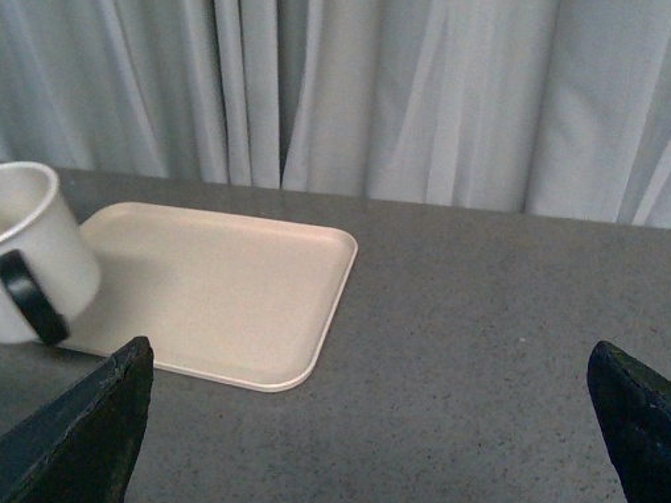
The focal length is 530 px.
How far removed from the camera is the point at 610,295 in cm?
49.9

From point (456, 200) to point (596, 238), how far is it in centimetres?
16.1

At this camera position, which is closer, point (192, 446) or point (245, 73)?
point (192, 446)

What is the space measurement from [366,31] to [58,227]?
14.46 inches

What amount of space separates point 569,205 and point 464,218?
0.117m

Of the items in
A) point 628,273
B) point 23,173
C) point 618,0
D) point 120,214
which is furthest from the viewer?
point 120,214

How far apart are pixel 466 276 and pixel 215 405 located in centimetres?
27.2

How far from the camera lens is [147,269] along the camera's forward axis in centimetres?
53.8

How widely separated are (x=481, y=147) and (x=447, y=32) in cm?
14.5

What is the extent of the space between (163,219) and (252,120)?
0.530ft

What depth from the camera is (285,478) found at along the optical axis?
34.5cm

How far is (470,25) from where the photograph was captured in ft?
1.665

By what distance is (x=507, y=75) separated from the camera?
1.831ft

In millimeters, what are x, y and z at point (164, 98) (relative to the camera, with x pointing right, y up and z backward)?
(-221, 198, -669)

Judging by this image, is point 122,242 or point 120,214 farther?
point 120,214

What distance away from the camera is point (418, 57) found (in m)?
0.521

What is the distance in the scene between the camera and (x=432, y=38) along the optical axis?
19.96 inches

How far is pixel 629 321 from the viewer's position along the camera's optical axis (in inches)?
18.48

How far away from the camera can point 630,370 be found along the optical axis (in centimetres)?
8.9

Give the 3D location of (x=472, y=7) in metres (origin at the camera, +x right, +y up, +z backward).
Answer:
(0.131, 0.234, -0.496)

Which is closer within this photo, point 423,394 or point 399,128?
point 423,394

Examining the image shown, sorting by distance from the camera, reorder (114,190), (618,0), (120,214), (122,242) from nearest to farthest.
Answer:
(618,0), (122,242), (120,214), (114,190)

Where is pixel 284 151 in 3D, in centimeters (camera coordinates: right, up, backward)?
(-6.5, 12.8, -66.7)
